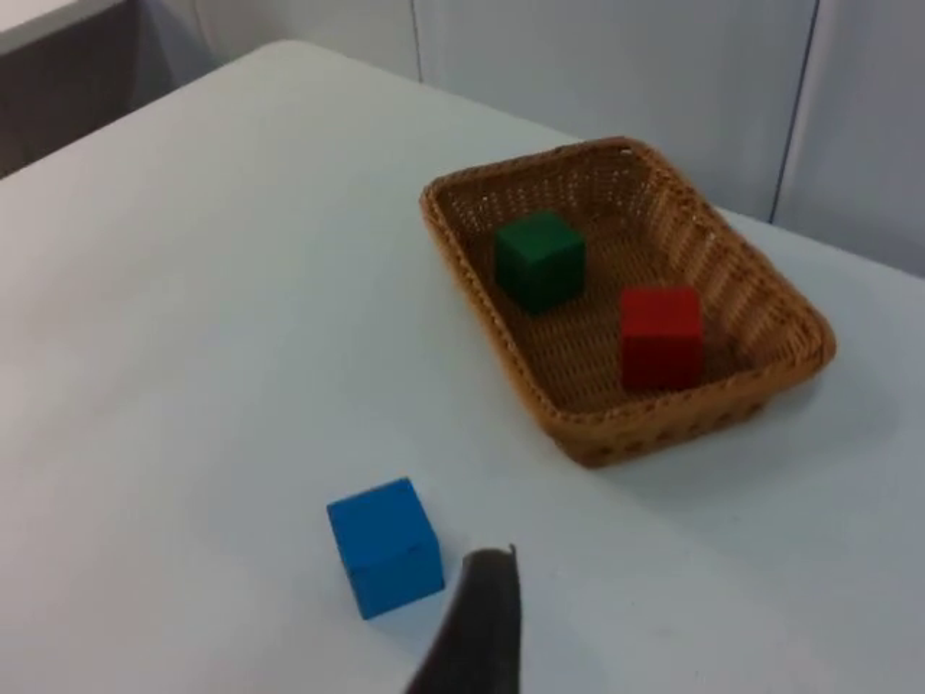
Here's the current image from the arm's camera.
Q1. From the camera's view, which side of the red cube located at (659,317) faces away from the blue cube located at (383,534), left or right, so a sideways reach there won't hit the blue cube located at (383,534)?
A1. right

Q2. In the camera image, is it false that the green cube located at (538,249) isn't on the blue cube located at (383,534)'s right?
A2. yes

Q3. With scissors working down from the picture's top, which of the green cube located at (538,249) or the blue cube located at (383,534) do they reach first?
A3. the green cube

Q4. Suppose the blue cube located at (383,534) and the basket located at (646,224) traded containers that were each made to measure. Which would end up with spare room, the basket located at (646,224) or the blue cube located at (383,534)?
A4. the blue cube

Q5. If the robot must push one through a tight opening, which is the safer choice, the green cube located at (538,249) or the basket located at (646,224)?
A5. the green cube

